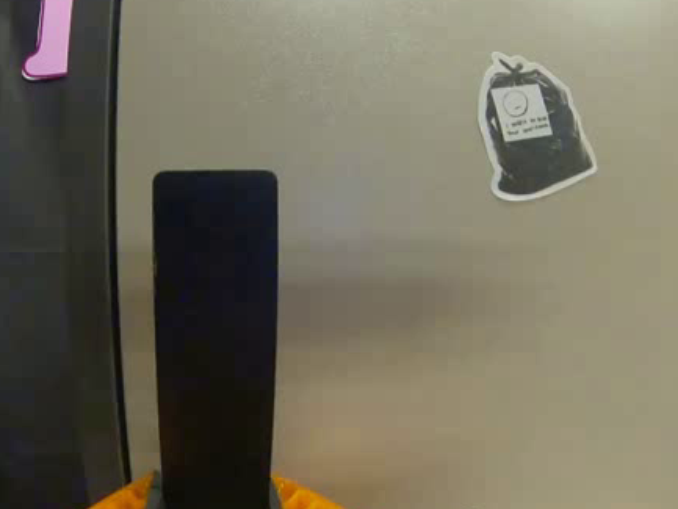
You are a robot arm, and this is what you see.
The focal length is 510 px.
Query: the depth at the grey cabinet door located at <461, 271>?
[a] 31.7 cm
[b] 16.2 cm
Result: b
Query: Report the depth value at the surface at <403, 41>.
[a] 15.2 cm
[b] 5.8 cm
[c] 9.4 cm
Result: a
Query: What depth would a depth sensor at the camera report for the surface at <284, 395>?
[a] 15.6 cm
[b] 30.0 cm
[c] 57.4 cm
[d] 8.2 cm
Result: a
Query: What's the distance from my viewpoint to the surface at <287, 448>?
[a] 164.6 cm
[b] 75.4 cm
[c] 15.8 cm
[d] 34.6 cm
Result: c
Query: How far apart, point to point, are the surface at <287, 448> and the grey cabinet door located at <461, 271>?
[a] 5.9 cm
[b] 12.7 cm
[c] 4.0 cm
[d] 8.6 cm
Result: d
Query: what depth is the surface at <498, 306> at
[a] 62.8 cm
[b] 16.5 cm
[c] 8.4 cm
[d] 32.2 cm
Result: b
